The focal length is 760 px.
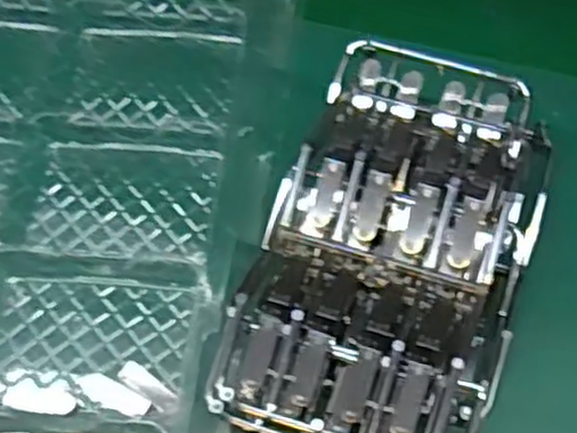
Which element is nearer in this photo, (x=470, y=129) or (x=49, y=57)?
(x=470, y=129)

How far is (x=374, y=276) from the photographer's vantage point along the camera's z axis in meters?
0.299

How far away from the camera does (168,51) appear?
408mm

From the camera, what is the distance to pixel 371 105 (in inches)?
13.41

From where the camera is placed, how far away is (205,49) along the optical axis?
0.403 m

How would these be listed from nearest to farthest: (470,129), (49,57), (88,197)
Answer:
(470,129) → (88,197) → (49,57)

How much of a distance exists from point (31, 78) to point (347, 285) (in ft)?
0.666

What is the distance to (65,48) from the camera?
1.361 ft

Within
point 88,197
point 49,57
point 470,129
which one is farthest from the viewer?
point 49,57

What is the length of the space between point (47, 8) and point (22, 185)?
0.103 metres

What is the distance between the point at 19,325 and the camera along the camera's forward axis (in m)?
0.339

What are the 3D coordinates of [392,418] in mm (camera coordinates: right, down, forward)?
(39, 75, 270)

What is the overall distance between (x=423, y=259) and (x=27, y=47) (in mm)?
234

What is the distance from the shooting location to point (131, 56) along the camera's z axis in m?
0.410

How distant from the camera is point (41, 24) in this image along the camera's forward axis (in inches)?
16.65

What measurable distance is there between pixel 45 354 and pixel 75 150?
0.337 feet

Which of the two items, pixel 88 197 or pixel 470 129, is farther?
pixel 88 197

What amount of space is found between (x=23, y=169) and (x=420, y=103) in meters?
0.186

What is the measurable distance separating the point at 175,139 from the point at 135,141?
0.062 ft

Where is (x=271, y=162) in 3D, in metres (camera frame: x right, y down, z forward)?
(-0.006, -0.024, 0.365)

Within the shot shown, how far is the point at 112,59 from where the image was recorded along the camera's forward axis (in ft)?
1.345

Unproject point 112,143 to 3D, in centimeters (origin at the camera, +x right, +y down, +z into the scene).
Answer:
(-8.0, -3.2, 38.4)
